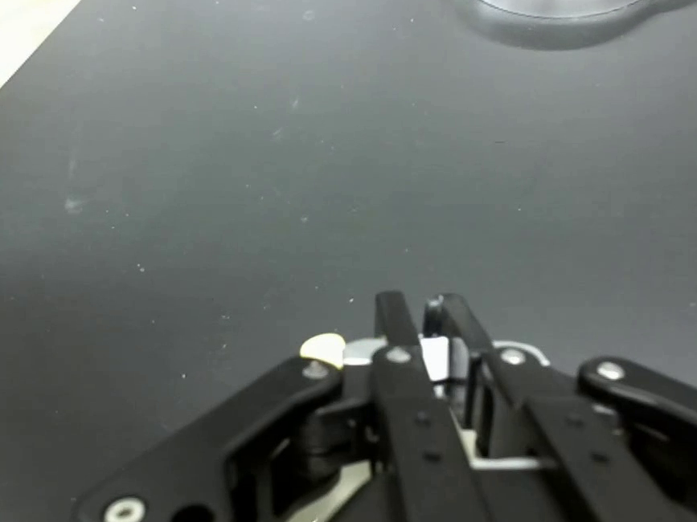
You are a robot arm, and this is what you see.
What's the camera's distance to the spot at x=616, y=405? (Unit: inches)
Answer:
4.6 in
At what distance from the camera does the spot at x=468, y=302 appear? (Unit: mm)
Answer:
280 mm
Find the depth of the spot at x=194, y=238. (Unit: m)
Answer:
0.317 m
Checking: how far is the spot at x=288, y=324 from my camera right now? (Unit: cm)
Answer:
28.2 cm
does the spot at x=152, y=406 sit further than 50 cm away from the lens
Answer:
No
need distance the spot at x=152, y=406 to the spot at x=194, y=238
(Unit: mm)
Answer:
95 mm
